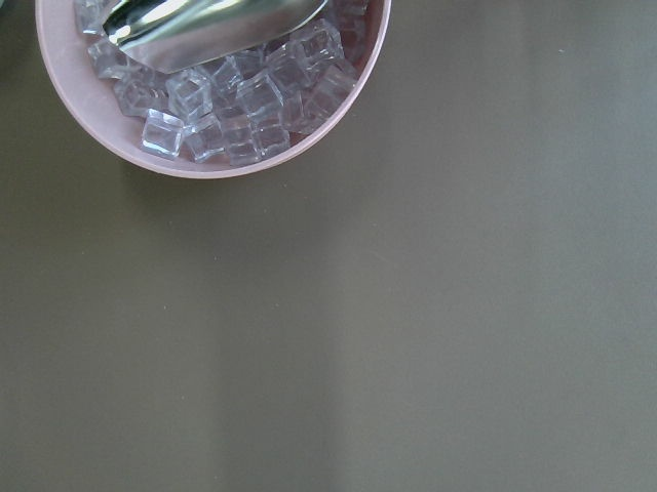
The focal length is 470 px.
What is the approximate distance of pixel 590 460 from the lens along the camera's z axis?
32.5cm

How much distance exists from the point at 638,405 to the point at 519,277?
117mm

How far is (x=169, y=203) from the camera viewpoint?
35.3 centimetres

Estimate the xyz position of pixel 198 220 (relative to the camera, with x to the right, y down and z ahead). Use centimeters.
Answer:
(-9.7, -1.7, 35.1)

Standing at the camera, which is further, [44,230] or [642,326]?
[44,230]

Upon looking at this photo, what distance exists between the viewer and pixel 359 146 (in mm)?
338

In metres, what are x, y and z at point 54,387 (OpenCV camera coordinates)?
(-0.212, 0.111, 0.366)

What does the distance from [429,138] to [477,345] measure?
0.149 m

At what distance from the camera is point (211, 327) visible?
0.352 m

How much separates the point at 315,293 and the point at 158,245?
0.405 ft

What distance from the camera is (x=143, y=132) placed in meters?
0.289

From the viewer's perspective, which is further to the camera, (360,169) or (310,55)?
(360,169)

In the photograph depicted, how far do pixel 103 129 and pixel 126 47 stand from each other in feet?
0.161

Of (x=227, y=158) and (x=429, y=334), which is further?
(x=429, y=334)

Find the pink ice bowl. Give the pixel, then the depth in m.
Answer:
(205, 92), 0.294 m

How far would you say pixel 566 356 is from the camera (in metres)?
0.326

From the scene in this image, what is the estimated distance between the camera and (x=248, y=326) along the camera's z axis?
34.9 cm

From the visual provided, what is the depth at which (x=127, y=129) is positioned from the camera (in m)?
0.288
